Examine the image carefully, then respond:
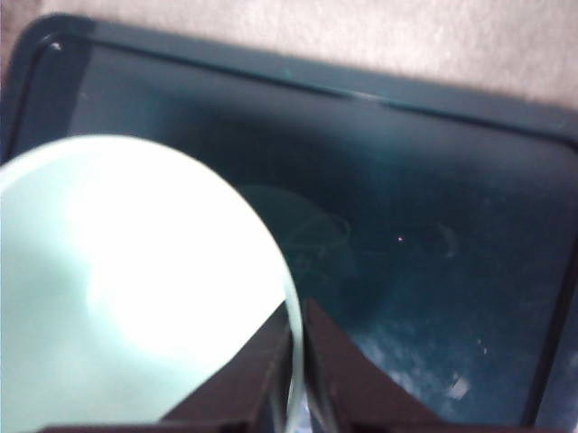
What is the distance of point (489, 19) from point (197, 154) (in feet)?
0.415

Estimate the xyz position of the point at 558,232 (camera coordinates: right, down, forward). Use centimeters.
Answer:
(9.0, 0.6, 14.1)

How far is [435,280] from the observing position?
0.492 ft

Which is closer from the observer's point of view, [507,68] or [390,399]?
[390,399]

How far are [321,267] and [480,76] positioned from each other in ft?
0.306

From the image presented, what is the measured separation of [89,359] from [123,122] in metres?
0.103

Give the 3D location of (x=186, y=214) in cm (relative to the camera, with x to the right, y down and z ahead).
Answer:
(-3.7, 0.0, 13.8)

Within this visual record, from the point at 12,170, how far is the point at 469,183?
147mm

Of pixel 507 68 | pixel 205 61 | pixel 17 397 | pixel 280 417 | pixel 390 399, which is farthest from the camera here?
pixel 205 61

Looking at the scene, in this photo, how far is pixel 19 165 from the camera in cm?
11.7

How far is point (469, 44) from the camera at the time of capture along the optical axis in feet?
0.503

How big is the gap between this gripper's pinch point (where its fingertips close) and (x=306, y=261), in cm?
4.1

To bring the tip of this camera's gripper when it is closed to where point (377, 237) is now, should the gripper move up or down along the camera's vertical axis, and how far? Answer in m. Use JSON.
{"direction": "up", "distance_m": 0.021}

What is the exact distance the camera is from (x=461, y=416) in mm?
145

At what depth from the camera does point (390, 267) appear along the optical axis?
15.4 centimetres

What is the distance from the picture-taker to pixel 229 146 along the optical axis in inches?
6.82

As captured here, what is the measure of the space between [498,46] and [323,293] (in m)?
0.113

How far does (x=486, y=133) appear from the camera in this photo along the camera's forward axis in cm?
14.8

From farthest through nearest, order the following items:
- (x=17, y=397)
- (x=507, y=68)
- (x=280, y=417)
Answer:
(x=507, y=68)
(x=17, y=397)
(x=280, y=417)

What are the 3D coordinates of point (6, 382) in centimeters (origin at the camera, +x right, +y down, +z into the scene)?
(-9.0, 5.2, 12.6)

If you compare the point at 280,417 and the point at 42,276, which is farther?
the point at 42,276

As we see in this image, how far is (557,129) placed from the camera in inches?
5.47

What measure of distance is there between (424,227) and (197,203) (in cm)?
8.3

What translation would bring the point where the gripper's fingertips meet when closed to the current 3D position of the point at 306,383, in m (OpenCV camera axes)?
(0.002, 0.015, -0.015)

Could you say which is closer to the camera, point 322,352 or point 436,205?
point 322,352

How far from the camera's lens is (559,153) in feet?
0.465

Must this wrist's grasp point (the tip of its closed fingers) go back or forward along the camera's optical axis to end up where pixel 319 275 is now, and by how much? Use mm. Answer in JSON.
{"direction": "forward", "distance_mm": 38}
